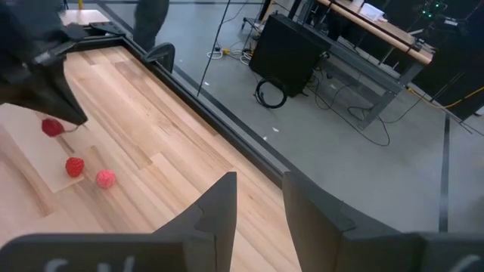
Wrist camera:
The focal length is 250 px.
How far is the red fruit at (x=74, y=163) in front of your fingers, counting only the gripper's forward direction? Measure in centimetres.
Approx. 21.3 cm.

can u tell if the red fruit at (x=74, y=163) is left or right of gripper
I'm going with left.

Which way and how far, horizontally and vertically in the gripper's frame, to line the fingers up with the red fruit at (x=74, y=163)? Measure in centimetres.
It's 24.6 cm to the left and 10.0 cm down.

